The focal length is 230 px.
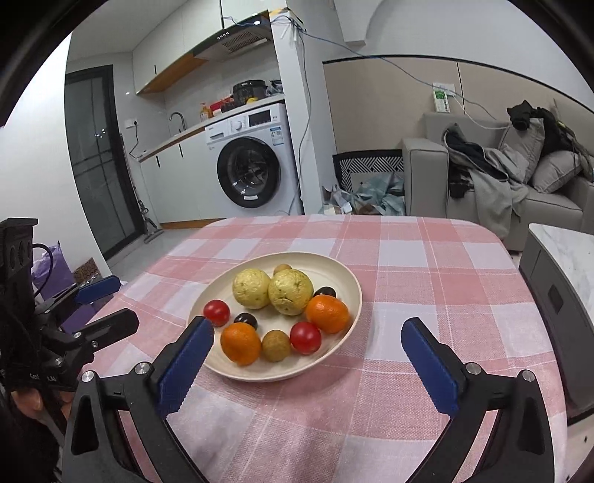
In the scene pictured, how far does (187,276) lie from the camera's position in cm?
36.2

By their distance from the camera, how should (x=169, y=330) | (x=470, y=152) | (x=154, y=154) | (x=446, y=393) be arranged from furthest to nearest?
(x=154, y=154) > (x=470, y=152) > (x=169, y=330) > (x=446, y=393)

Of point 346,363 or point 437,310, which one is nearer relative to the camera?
point 346,363

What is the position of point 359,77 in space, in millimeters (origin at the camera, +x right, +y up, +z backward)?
(375, 1315, -1248)

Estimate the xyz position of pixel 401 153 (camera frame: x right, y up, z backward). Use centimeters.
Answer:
(69.2, 76.8, -145.6)

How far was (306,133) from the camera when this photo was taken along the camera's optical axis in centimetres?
114.3

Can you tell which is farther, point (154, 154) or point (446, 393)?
point (154, 154)

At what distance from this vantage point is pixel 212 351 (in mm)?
209

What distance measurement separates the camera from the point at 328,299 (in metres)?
0.208

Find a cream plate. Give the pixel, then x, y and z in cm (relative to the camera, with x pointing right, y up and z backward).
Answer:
(349, 282), at (4.6, -2.8, -25.2)

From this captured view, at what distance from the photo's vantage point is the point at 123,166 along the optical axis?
1592mm

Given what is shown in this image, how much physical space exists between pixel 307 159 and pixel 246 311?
45.79 inches

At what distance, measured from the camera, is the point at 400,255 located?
0.313 metres

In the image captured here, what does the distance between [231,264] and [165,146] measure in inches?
75.94

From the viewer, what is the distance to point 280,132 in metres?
1.149

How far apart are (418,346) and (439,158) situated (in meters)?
0.973

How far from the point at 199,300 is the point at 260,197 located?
1.201m

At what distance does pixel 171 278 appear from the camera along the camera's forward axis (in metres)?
0.363
